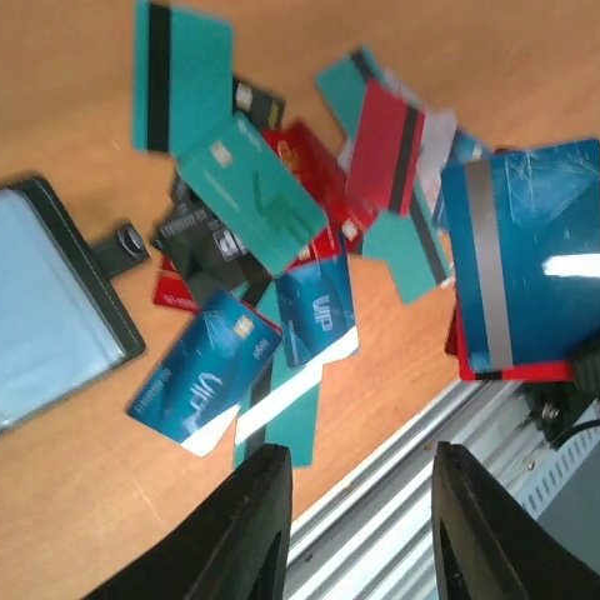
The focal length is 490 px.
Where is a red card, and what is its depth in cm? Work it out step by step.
Location: (383, 165)
Endpoints: (375, 207), (398, 98)
Size in the image = sqrt((398 - 375)^2 + (207 - 98)^2) = 111 px
True size ≈ 8.4 cm
Distance = focal length * true size / size in the image = 490 * 8.4 / 111 = 37.1 cm
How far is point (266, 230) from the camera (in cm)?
30.1
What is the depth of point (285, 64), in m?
0.309
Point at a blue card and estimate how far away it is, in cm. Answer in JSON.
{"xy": [525, 211], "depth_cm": 17.3}
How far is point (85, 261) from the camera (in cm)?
24.6
